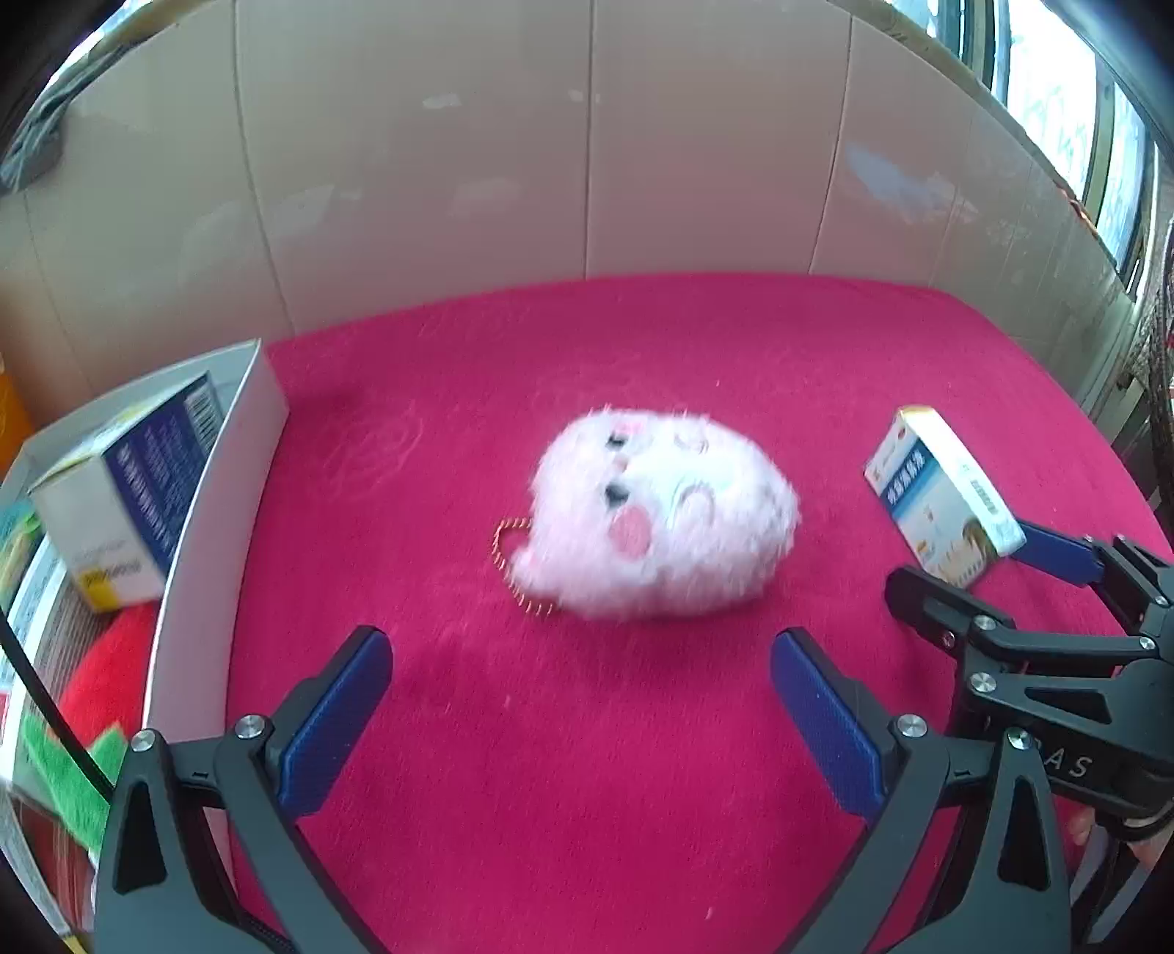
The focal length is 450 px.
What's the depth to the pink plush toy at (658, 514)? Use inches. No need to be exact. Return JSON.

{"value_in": 4}

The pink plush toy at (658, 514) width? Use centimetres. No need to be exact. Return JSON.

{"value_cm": 7}

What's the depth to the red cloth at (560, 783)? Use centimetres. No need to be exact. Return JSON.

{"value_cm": 10}

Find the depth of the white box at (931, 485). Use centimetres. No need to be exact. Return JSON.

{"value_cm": 13}

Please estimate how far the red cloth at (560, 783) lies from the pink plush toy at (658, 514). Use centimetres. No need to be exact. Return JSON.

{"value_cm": 7}

